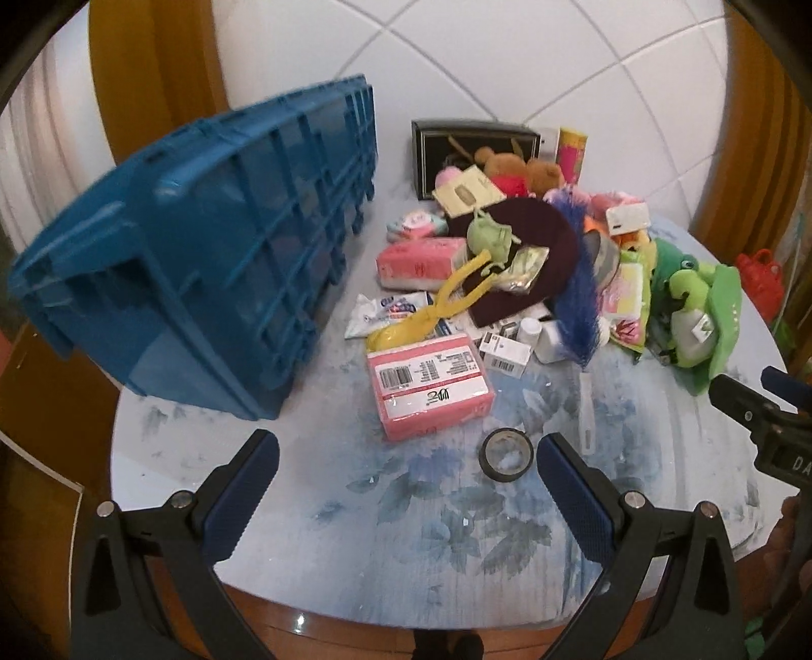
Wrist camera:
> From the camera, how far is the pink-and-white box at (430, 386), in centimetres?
30.8 cm
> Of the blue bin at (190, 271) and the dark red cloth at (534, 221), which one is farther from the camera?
the dark red cloth
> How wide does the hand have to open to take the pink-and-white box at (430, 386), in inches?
4.5 in
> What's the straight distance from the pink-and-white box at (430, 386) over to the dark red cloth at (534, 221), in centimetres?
29.5 cm
